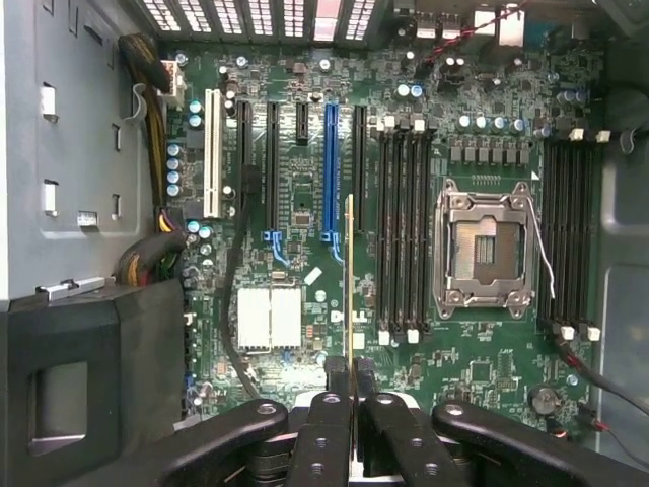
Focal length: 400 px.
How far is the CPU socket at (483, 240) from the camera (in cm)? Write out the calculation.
Real size ≈ 8.3 cm
Opposite edges: (482, 306), (484, 192)
Apparent size = √((484 − 482)² + (306 − 192)²) = 114 px
Distance from the camera = focal length × real size / apparent size = 400 × 8.3 / 114 = 29.1 cm
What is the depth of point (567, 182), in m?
0.296
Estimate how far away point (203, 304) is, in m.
0.285
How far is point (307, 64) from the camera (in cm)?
28.3
